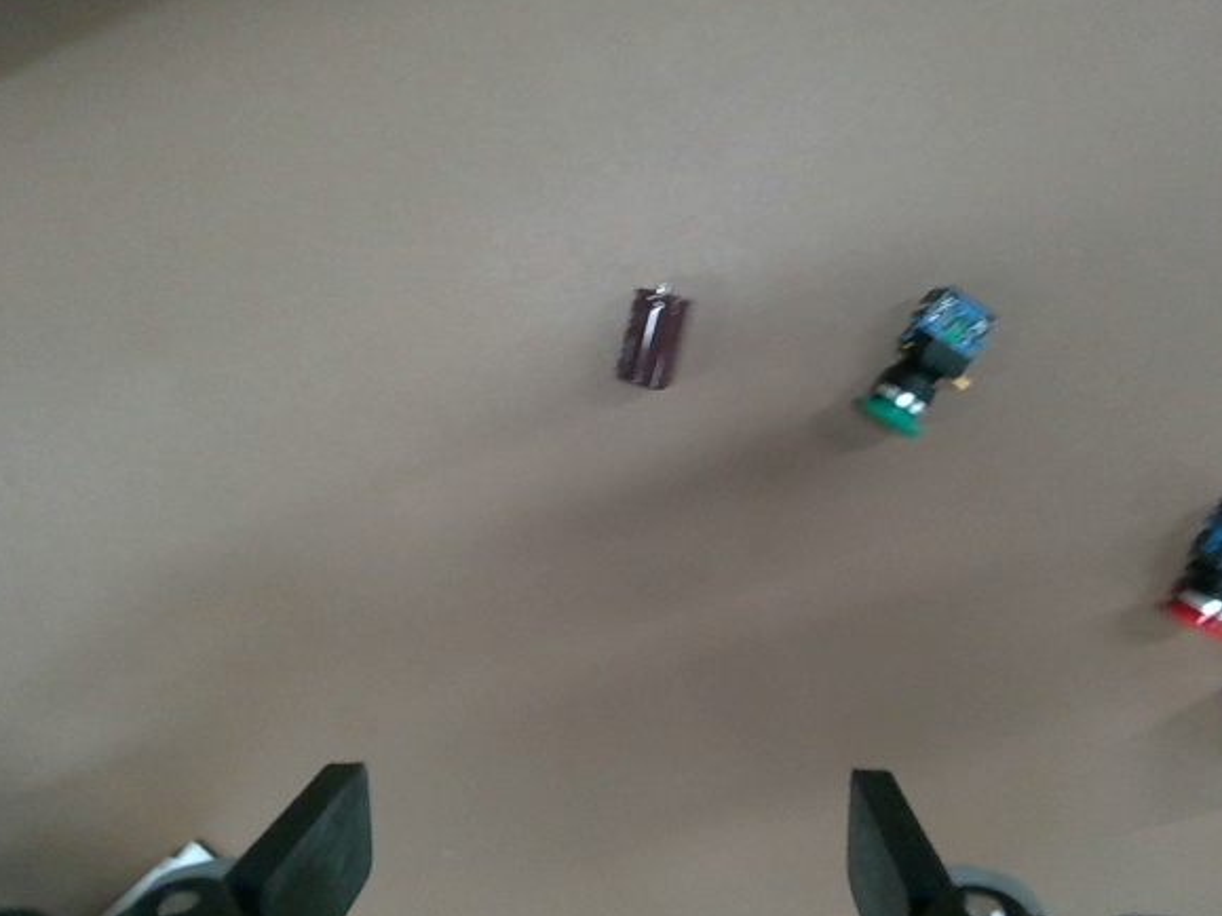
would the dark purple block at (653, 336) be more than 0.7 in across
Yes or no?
Yes
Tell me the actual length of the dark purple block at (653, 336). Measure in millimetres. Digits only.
54
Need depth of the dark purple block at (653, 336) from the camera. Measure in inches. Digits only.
17.4
